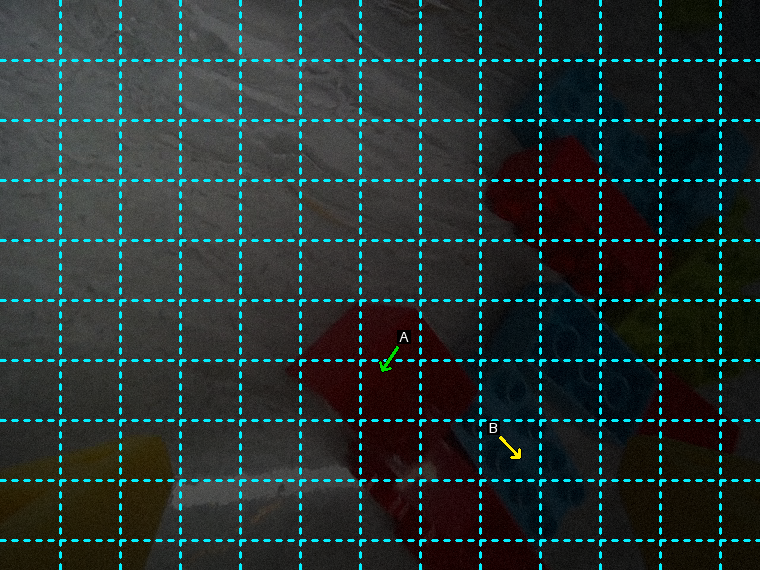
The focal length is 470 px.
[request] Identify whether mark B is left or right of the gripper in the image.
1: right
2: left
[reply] 1
